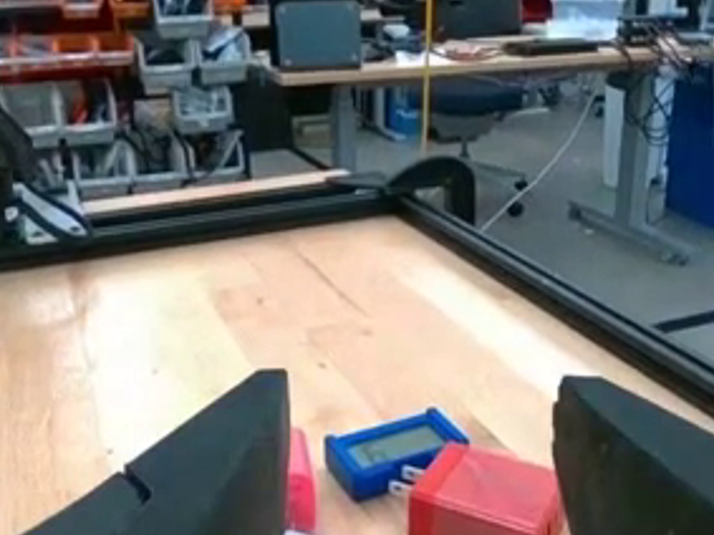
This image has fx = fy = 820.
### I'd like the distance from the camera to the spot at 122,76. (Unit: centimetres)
218cm.

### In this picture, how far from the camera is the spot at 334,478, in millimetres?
392mm.

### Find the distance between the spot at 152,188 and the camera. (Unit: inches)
86in.

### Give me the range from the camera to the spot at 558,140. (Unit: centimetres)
426cm.

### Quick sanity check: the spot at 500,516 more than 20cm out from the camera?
Yes.

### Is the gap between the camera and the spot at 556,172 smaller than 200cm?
No.

